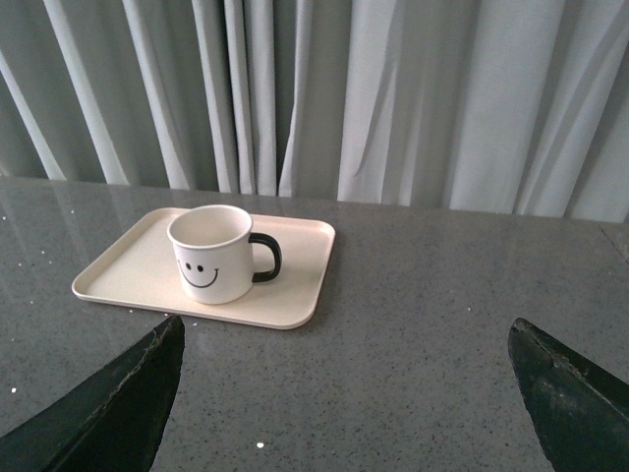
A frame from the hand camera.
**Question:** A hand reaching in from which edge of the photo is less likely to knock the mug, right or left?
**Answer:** right

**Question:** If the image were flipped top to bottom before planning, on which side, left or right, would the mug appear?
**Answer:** left

